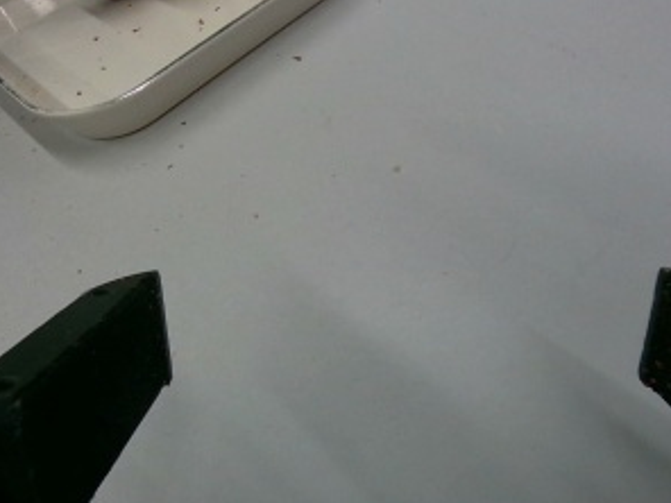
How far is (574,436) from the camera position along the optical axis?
10.5cm

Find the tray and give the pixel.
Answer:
(139, 87)

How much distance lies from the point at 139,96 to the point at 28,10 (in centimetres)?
12.4

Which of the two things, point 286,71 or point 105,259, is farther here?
point 286,71

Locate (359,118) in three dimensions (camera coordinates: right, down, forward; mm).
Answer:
(8, -46, 169)

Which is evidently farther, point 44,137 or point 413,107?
point 44,137

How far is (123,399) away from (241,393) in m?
0.048

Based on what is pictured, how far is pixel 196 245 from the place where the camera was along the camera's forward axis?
151 mm

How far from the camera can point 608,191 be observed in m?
0.137

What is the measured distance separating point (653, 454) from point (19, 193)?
202 millimetres

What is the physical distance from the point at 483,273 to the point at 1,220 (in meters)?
0.158

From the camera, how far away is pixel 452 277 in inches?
5.15

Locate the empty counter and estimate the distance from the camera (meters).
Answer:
(468, 184), 0.147 meters

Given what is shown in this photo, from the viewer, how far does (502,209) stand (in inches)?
5.51

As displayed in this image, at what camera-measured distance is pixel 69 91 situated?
0.199 m

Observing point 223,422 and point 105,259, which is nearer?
point 223,422

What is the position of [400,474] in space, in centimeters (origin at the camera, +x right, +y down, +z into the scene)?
(1.4, 4.9, 10.7)

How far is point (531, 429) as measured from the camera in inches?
4.22

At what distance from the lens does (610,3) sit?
182 mm
